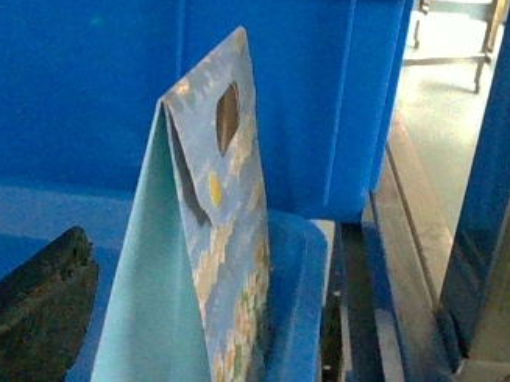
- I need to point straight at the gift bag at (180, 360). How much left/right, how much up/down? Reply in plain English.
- Lining the jaws up with the gift bag at (180, 360) requires a translation of 4.7 centimetres to the left and 9.8 centimetres down.
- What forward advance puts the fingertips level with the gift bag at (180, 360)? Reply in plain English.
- Moving straight along its axis, the tool tip reaches the level of the gift bag at (180, 360) after 5.4 centimetres.
